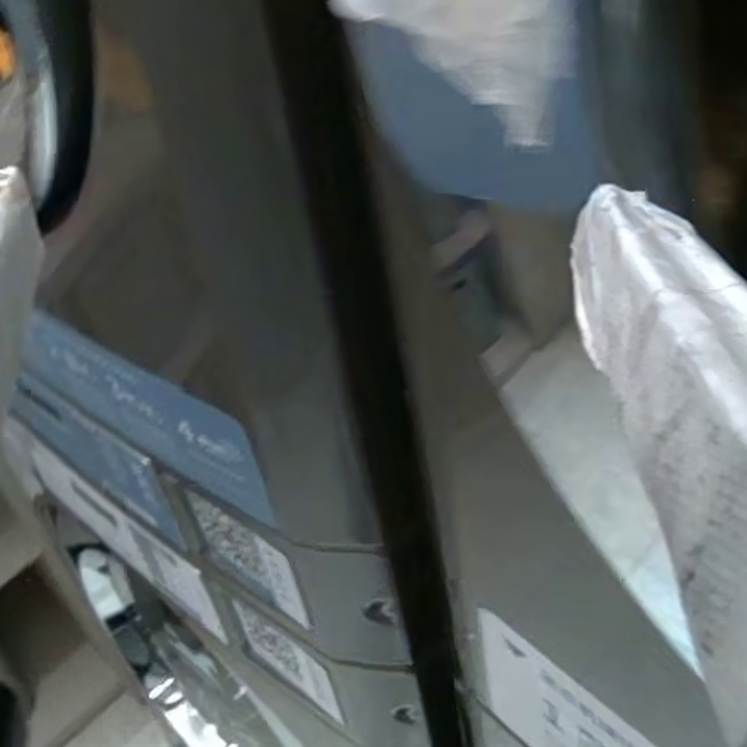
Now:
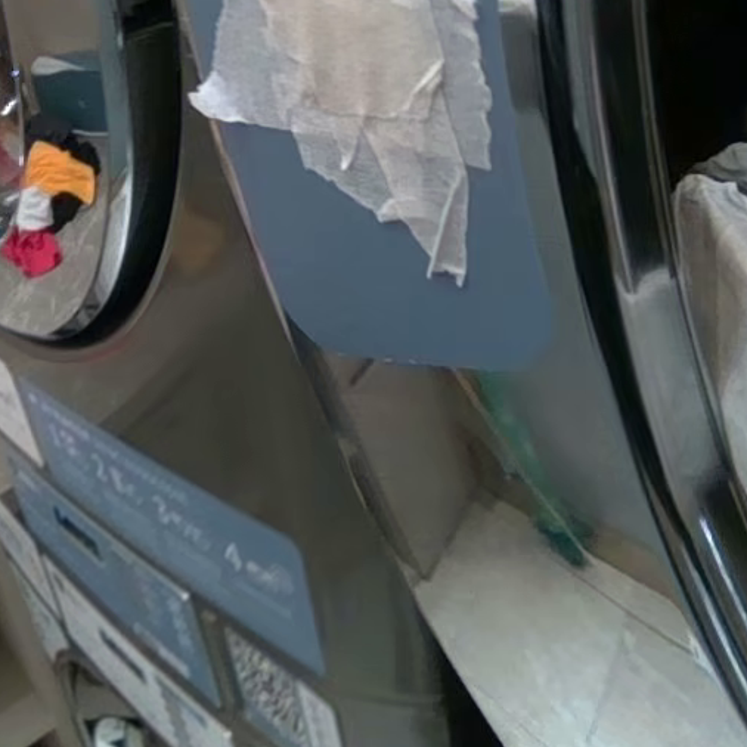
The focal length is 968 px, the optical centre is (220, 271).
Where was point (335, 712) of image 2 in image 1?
[289, 559]
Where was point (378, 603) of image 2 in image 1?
[321, 467]
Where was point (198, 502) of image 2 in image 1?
[149, 385]
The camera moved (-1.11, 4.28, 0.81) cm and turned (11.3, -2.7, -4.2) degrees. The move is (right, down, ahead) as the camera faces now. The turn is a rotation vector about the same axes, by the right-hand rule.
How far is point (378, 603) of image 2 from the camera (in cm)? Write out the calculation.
Same point in image 1: (321, 467)
Lens distortion: small
With the camera's turn undone = (321, 467) rotated by (-11.3, 2.7, 4.2) degrees = (352, 688)
Disparity in y = 688 − 603 = 85 px
Pixels from centre = 688 − 271 = 417 px
Depth = (focal length × move down − pixels from centre × move ahead) ÷ disparity = (968 × 4.28 − 417 × 0.81) ÷ 85 = (4143.04 − 337.77) ÷ 85 = 3805.27 ÷ 85 = 44.8 cm
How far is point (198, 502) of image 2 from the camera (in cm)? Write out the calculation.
Same point in image 1: (149, 385)
Lens distortion: small
With the camera's turn undone = (149, 385) rotated by (-11.3, 2.7, 4.2) degrees = (177, 581)
Disparity in y = 581 − 502 = 79 px
Pixels from centre = 581 − 271 = 310 px
Depth = (focal length × move down − pixels from centre × move ahead) ÷ disparity = (968 × 4.28 − 310 × 0.81) ÷ 79 = (4143.04 − 251.1) ÷ 79 = 3891.94 ÷ 79 = 49.3 cm
